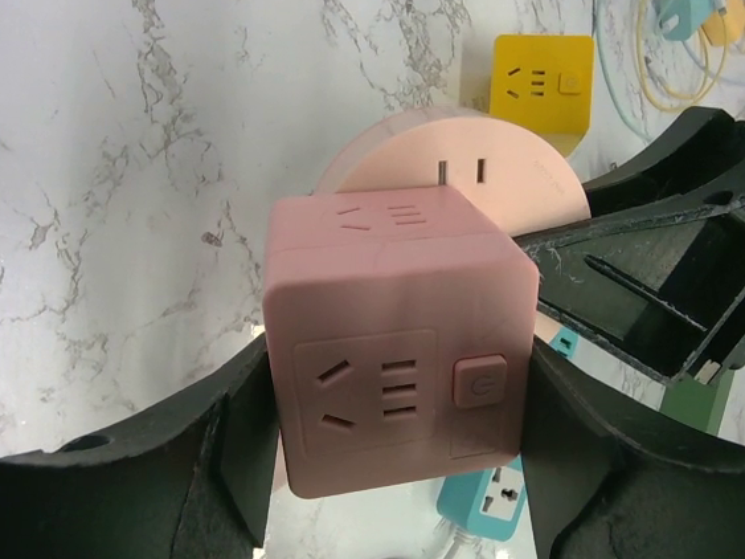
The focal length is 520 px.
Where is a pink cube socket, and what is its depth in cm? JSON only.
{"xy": [398, 301], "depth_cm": 10.6}
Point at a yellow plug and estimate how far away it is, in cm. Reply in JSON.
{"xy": [540, 89], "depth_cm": 30.6}
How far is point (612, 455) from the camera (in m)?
0.074
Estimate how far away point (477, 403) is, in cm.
11.9
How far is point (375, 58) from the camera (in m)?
0.313
